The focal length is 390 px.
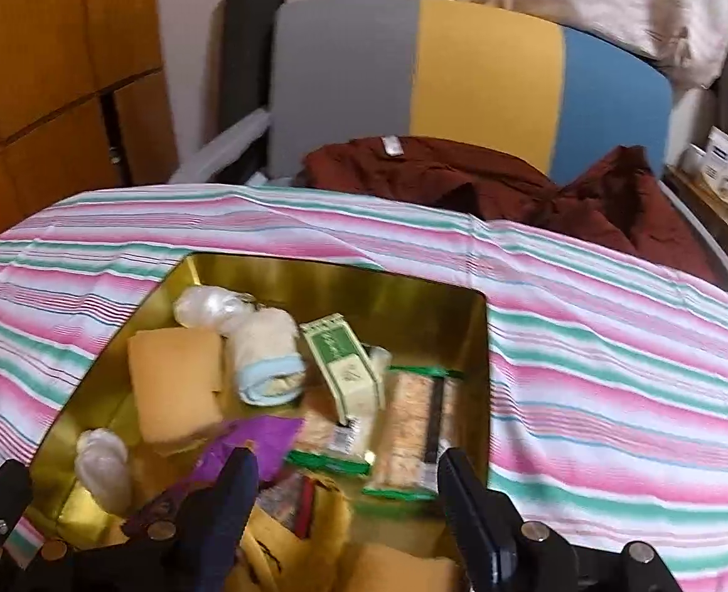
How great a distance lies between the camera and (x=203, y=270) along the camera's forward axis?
0.347 metres

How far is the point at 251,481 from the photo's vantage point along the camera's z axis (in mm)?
95

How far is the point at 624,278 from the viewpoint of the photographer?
438 mm

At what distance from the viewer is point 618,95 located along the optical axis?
2.521ft

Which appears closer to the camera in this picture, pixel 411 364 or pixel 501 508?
pixel 501 508

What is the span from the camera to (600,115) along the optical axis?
80.3cm

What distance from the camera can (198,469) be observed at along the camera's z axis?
201 mm

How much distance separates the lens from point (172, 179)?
0.636 meters

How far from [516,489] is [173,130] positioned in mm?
1518

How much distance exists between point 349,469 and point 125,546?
17.7cm

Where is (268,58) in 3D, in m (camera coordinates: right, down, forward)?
(-0.259, -0.700, 0.939)

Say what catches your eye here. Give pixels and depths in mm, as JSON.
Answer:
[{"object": "gold tray", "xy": [418, 296], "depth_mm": 318}, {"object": "striped desk", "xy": [637, 365], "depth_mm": 322}]

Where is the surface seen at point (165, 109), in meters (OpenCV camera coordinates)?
(-0.698, -0.708, 1.154)

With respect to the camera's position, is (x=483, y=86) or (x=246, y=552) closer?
(x=246, y=552)

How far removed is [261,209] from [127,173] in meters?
0.857

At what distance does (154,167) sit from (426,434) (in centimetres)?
130.9

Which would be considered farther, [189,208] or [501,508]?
[189,208]

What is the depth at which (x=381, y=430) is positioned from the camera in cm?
24.0
